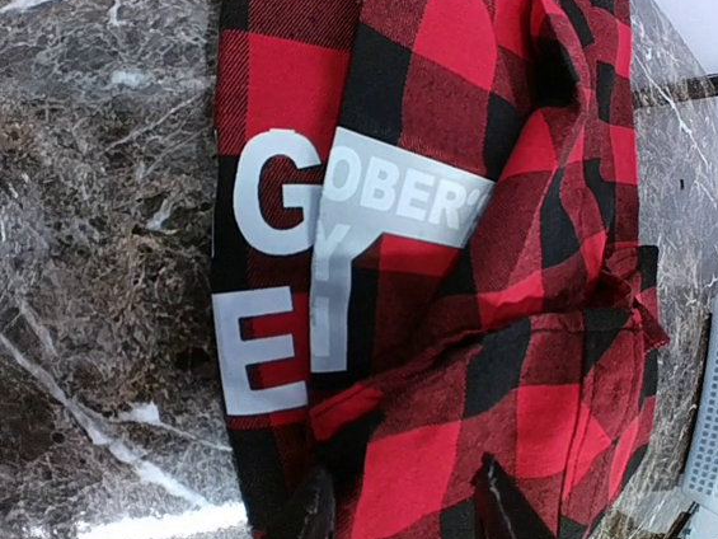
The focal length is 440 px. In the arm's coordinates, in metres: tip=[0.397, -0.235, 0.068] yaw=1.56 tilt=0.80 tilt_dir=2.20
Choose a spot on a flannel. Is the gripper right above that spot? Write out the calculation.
Flannel: at (533, 323)
Spot straight below the gripper: (364, 457)
Offset right in the image: about 0.072 m
Offset up in the image: about 0.028 m
Image right, in the arm's axes = (cos(yaw), sin(yaw)) = (cos(1.56), sin(1.56)) = (0.011, 1.000)
Image up, in the arm's axes = (-sin(yaw), cos(yaw)) = (-1.000, 0.011)
Move = offset right * image right + offset up * image up = 0.072 * (0.011, 1.000) + 0.028 * (-1.000, 0.011) = (-0.027, 0.072) m
Target = tip + move = (0.397, -0.235) + (-0.027, 0.072) = (0.370, -0.163) m
Length of the move = sqrt((-0.027)^2 + 0.072^2) = 0.077 m
Lined up (within 0.02 m)? 0.077 >= 0.02, so no
